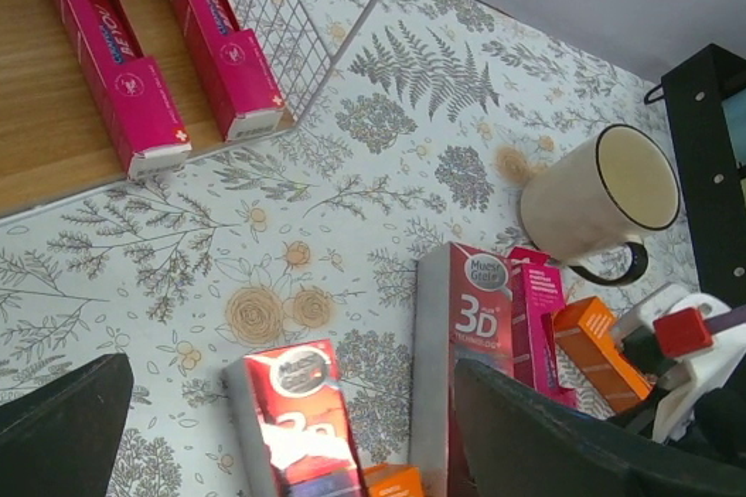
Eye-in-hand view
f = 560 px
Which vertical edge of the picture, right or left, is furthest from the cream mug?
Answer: Left
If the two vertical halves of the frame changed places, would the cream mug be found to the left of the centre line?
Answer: Yes
